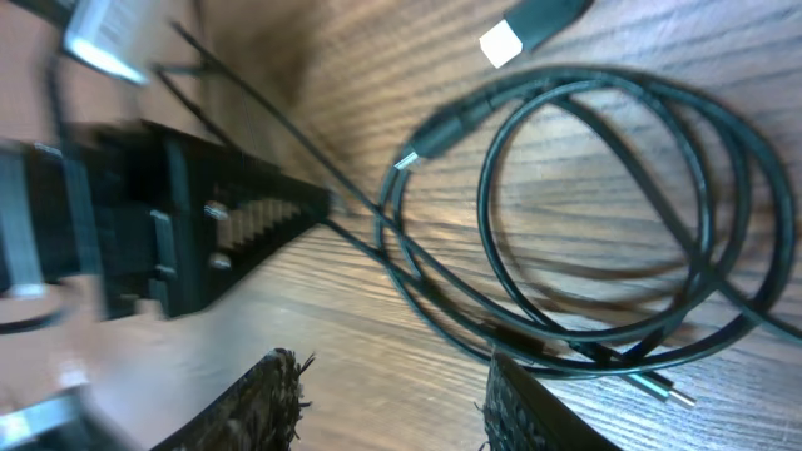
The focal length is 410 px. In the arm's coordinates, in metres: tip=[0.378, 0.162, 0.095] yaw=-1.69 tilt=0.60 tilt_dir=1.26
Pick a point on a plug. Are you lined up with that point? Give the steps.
Plug: pixel (539, 18)
Where the gripper would land if lowered straight down: (531, 243)
Error right in the image ≈ -0.004 m
Error up in the image ≈ 0.088 m
Image right, in the arm's axes = (cos(yaw), sin(yaw)) = (cos(-1.69), sin(-1.69)) = (-0.119, -0.993)
Image up, in the arm's axes = (-sin(yaw), cos(yaw)) = (0.993, -0.119)
Move = error right × image right + error up × image up = -0.004 × (-0.119, -0.993) + 0.088 × (0.993, -0.119) = (0.088, -0.006) m
New position = tip + move = (0.378, 0.162) + (0.088, -0.006) = (0.466, 0.156) m
Length of the move = √(0.088² + (-0.006)²) = 0.088 m
Lined up (within 0.02 m)? 0.088 ≥ 0.02, so no
